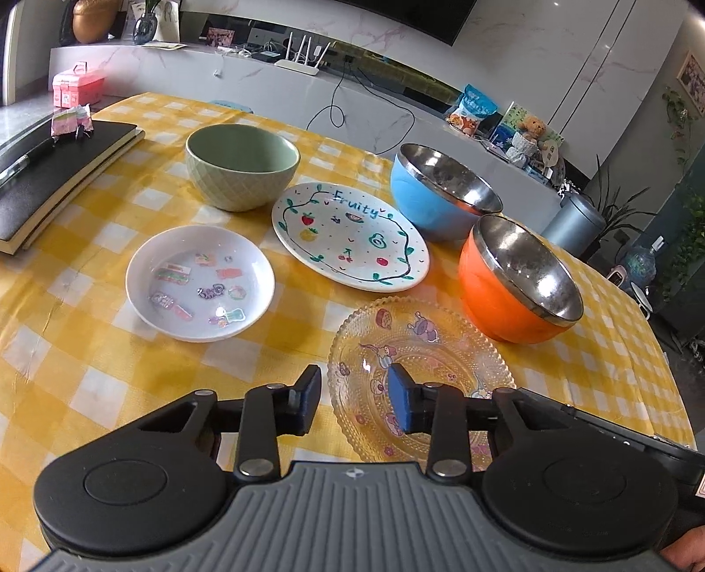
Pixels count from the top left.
**Question:** Along the viewing direction, how far away is point x=355, y=360?
**Answer:** It's roughly 20 cm from the lens.

**Question:** Along the viewing direction, how far away is point x=601, y=203?
**Answer:** It's roughly 152 cm from the lens.

**Question:** Along the viewing direction, how far away is point x=447, y=283?
**Answer:** It's roughly 30 cm from the lens.

**Question:** Along the viewing direction, how far away is point x=268, y=138?
**Answer:** It's roughly 27 cm from the lens.

**Question:** Along the viewing direction, how far away is point x=509, y=134?
**Answer:** It's roughly 142 cm from the lens.

**Question:** Along the viewing direction, how far away is point x=475, y=60?
**Answer:** It's roughly 120 cm from the lens.

